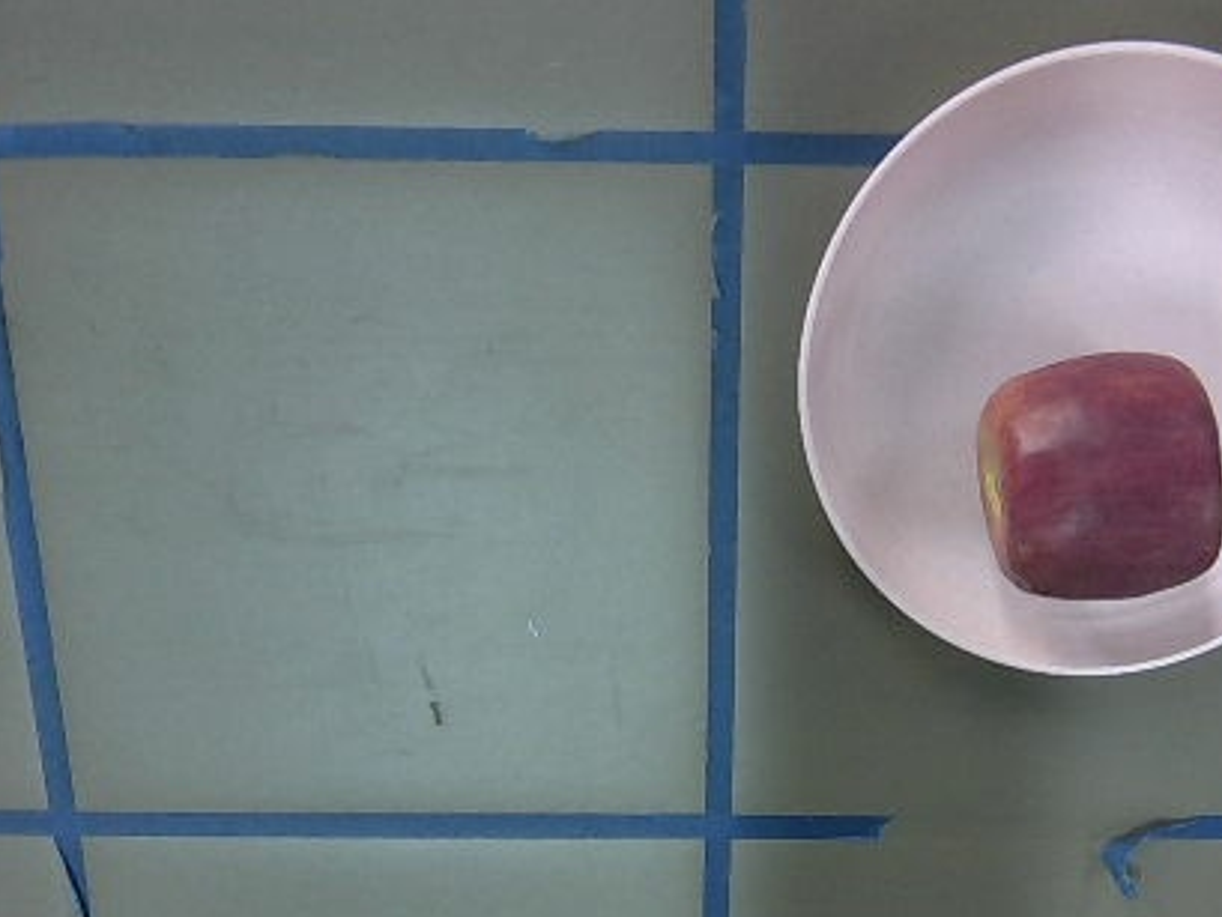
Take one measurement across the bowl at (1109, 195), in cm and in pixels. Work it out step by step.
Physical span ≈ 19.6 cm
Opposite edges: (1108, 43), (1108, 673)
Span in the image = 673 - 43 = 630 px
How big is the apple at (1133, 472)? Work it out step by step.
Physical span ≈ 7.0 cm
Opposite edges: (980, 487), (1221, 465)
Span in the image = √((1221 - 980)² + (487 - 465)²) = 242 px
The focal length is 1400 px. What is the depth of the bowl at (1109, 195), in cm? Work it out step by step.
Depth = focal length × physical span / span in the image = 1400 × 19.6 / 630 = 43.6 cm
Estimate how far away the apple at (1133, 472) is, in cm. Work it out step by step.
Depth = focal length × physical span / span in the image = 1400 × 7.0 / 242 = 40.5 cm
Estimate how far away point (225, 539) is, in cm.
47.6
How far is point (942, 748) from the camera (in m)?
0.507
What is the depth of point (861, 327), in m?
0.451
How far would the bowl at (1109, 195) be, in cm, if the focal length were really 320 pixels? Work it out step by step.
Depth = focal length × physical span / span in the image = 320 × 19.6 / 630 = 10.0 cm
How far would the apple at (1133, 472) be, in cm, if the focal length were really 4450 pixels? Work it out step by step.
Depth = focal length × physical span / span in the image = 4450 × 7.0 / 242 = 128.7 cm
